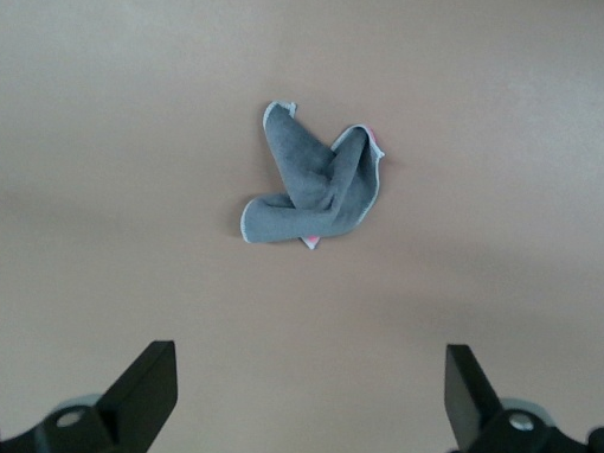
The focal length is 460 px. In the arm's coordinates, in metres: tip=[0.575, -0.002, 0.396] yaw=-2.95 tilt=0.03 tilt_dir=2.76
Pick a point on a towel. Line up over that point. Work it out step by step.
Towel: pixel (331, 182)
Going straight down, the gripper lands at: (323, 200)
Gap right in the picture: about 0.008 m
Gap up in the picture: about 0.020 m
Picture right, in the arm's axes = (cos(yaw), sin(yaw)) = (cos(-2.95), sin(-2.95)) = (-0.982, -0.190)
Picture up, in the arm's axes = (-sin(yaw), cos(yaw)) = (0.190, -0.982)
Move = gap right * picture right + gap up * picture up = 0.008 * (-0.982, -0.190) + 0.020 * (0.190, -0.982) = (-0.004, -0.021) m
New position = tip + move = (0.575, -0.002) + (-0.004, -0.021) = (0.571, -0.023) m
Length of the move = sqrt((-0.004)^2 + (-0.021)^2) = 0.021 m
Lined up before the move (within 0.02 m)? 0.021 >= 0.02, so no
